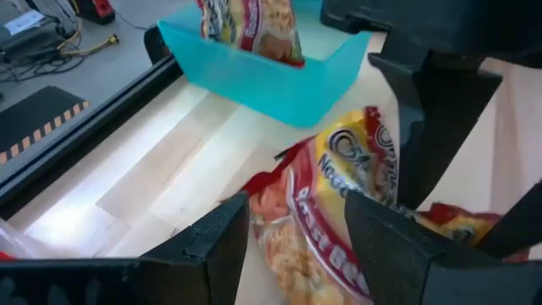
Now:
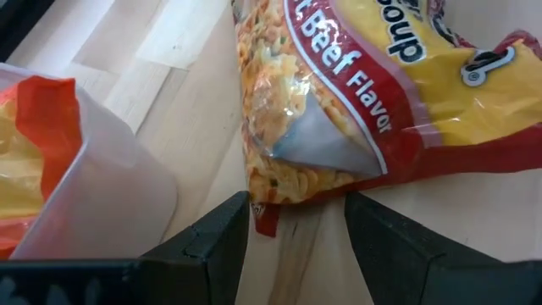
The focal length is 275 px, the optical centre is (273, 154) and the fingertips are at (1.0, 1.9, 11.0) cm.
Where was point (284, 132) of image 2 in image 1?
out of view
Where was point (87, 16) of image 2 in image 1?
[120, 164]
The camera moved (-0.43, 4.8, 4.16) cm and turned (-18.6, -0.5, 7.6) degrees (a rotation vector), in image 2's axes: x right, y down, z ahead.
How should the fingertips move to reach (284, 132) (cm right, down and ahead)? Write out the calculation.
Same point in image 1: out of view, so can't triangulate
Estimated depth ≈ 9.3 cm
Right of the camera = (x − centre x) × depth ÷ focal length = (284 − 273) × 9.3 ÷ 275 = 0.4 cm
Down from the camera = (y − centre y) × depth ÷ focal length = (132 − 154) × 9.3 ÷ 275 = -0.7 cm
Offset = (right, down, depth) − fingertips = (0.4, -0.7, 9.3) − (1.0, 1.9, 11.0) = (-0.6, -2.6, -1.7) cm
Is that point where the fingertips would close? no
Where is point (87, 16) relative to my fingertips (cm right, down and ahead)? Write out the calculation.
Same point in image 1: (120, 164)
Lens distortion: small
Without the rotation = (120, 164) rotated by (18.6, 0.5, -7.6) degrees = (115, 94)
Disparity in y = 94 − 16 = 78 px
Pixels from centre = 94 − 154 = -60 px
Depth = (focal length × move down − pixels from centre × move ahead) ÷ disparity = (275 × 4.8 − (-60) × 4.16) ÷ 78 = (1320 − (-249.6)) ÷ 78 = 1569.6 ÷ 78 = 20.1 cm
Right of the camera ≈ -13.8 cm
Down from the camera ≈ -10.3 cm
Offset = (right, down, depth) − fingertips = (-13.8, -10.3, 20.1) − (1.0, 1.9, 11.0) = (-14.8, -12.2, 9.1) cm
Is that point where the fingertips would close? no
